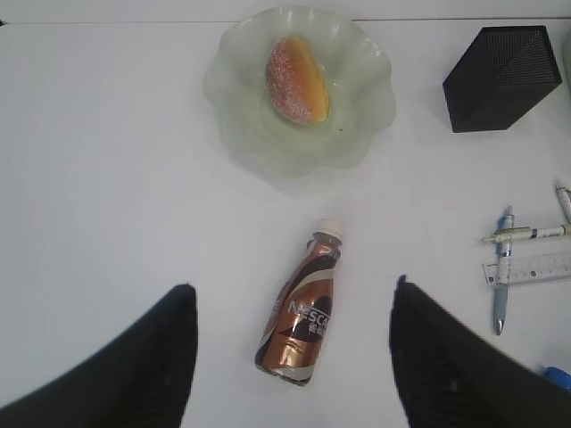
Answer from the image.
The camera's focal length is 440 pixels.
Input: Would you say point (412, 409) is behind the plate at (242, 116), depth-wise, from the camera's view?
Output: no
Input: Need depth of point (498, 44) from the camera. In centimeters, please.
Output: Roughly 46.9 centimeters.
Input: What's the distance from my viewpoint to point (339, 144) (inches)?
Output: 20.7 inches from the camera.
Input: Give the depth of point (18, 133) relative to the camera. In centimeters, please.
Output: Close to 51.8 centimeters.
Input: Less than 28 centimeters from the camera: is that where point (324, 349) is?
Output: no
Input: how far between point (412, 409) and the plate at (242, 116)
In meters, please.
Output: Somewhere around 0.448 meters.
